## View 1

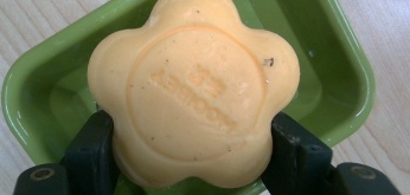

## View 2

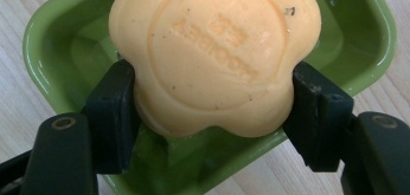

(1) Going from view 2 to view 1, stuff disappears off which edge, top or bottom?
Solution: Bottom
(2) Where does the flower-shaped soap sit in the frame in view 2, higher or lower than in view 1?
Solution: Higher
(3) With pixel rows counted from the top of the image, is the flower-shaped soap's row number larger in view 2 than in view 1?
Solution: No
